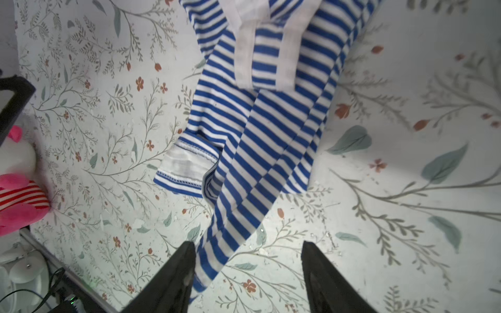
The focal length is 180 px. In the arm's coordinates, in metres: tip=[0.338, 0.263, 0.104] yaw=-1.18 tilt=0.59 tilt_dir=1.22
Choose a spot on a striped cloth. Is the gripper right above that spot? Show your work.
Striped cloth: pixel (244, 149)
Spot straight below the gripper: (286, 200)
Offset right in the picture ~ -0.022 m
Offset up in the picture ~ 0.049 m
Picture right, in the arm's axes = (cos(yaw), sin(yaw)) = (cos(-1.18), sin(-1.18)) = (0.381, -0.925)
Picture up, in the arm's axes = (-sin(yaw), cos(yaw)) = (0.925, 0.381)
Move = offset right * picture right + offset up * picture up = -0.022 * (0.381, -0.925) + 0.049 * (0.925, 0.381) = (0.037, 0.039) m
Goal = tip + move = (0.338, 0.263) + (0.037, 0.039) = (0.375, 0.302) m
Length of the move = sqrt(0.037**2 + 0.039**2) = 0.054 m
Lined up (within 0.02 m)? 0.054 >= 0.02, so no
